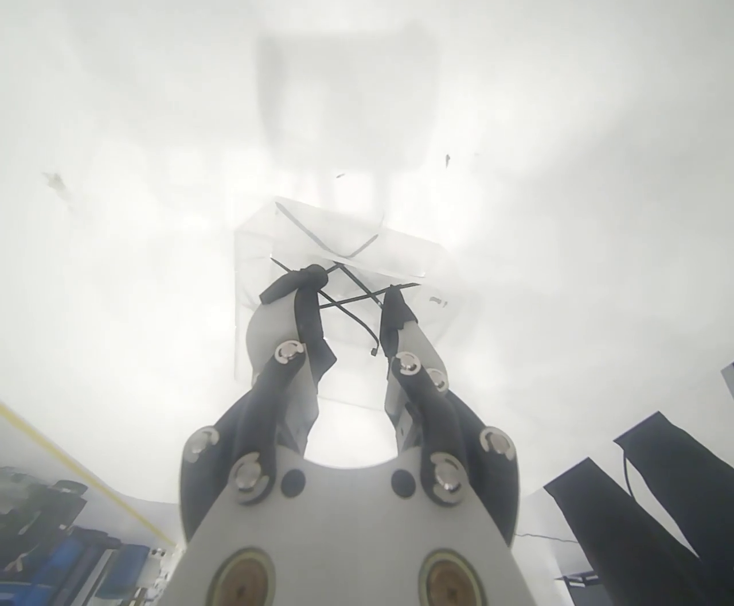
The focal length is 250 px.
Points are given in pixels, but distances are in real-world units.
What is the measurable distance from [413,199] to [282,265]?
80 millimetres

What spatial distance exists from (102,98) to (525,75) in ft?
0.552

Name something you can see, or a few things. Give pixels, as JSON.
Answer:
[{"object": "clear plastic box", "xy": [416, 256]}]

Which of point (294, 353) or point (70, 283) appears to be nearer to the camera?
point (294, 353)

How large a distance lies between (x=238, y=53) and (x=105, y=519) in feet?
17.018

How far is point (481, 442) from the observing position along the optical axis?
0.066 m

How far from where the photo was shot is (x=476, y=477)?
0.062 meters

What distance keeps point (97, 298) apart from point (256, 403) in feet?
0.589

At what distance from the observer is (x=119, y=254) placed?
15.0cm

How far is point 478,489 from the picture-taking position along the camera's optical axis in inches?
2.40

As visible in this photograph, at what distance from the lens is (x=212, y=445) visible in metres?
0.065

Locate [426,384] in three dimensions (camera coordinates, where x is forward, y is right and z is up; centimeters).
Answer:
(7.6, 2.2, -2.5)

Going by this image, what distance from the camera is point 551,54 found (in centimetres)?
9.1

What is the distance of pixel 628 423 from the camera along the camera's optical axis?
0.220m

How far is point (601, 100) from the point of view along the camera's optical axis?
98 mm

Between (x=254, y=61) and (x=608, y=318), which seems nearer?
(x=254, y=61)

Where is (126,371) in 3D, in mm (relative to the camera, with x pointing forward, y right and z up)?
(218, -193, -60)
